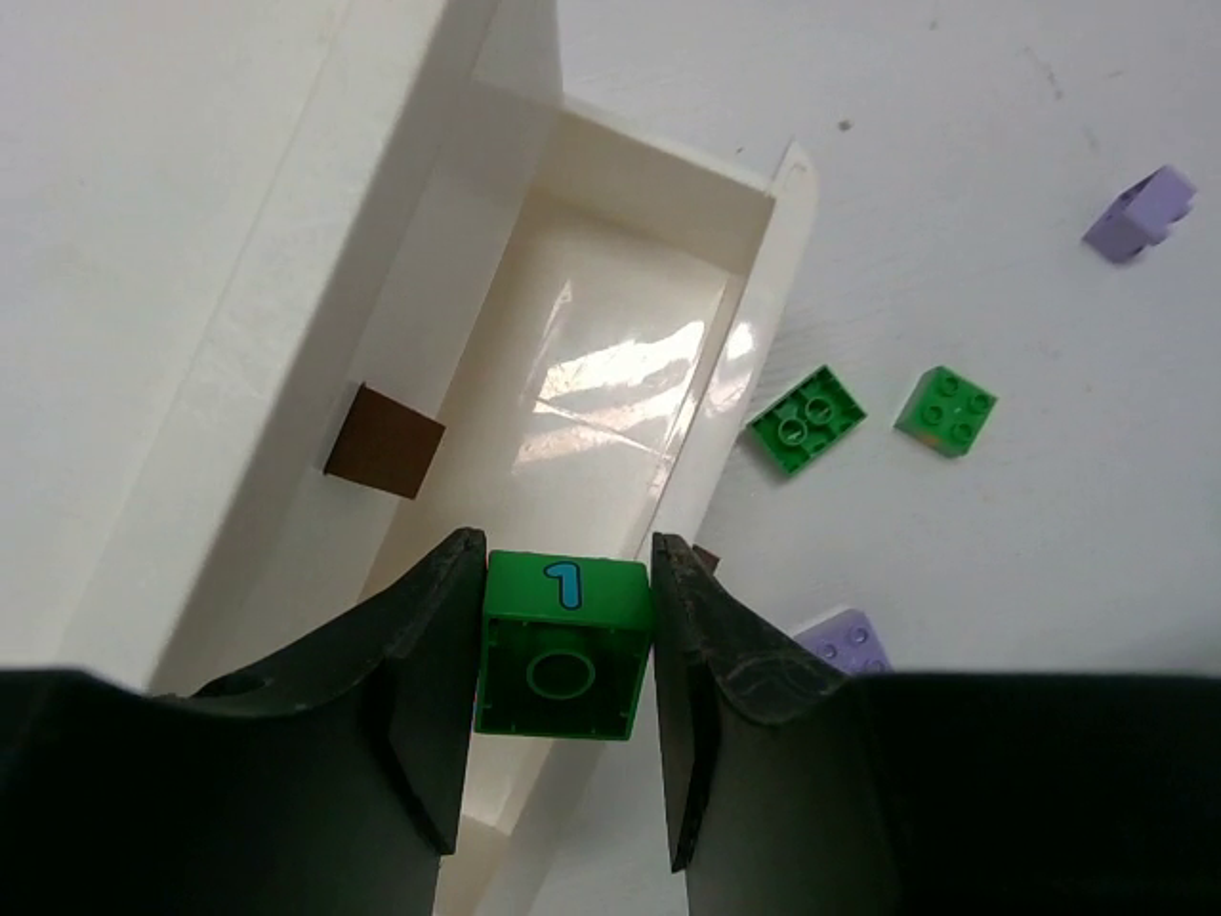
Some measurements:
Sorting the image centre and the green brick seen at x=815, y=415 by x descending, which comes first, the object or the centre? The object.
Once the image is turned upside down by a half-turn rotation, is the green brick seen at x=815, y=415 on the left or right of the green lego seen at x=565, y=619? Left.
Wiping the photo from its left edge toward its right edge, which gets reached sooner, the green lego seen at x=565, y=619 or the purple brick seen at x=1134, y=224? The green lego.
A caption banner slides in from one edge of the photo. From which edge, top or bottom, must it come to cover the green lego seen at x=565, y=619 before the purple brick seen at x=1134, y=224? Bottom.
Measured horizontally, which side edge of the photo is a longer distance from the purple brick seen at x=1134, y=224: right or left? Left.
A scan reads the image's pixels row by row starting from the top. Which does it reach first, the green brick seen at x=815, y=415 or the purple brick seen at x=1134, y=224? The purple brick.
